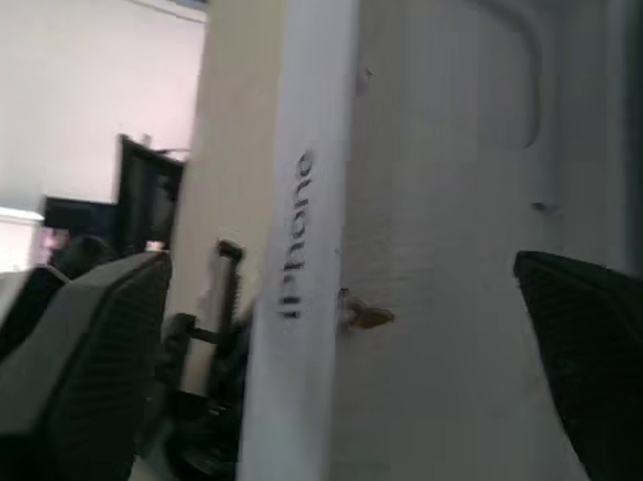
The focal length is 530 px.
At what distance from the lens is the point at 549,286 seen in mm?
92

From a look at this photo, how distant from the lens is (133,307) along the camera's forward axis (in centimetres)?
7.8

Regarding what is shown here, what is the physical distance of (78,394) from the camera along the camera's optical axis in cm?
6.0

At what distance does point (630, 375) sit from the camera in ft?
0.230

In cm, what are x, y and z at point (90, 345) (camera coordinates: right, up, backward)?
(-2.8, -1.3, -6.3)

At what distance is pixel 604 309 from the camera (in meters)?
0.076

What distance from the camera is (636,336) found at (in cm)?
6.9

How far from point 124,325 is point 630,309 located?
69 millimetres

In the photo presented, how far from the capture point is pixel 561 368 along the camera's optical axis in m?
0.088

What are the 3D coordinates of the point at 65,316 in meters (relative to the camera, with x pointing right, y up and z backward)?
(-0.034, -0.010, -0.068)

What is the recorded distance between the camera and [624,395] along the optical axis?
0.072 metres

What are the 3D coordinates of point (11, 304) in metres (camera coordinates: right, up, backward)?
(-0.088, -0.018, -0.147)

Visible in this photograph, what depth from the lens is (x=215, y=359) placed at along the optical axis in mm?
166
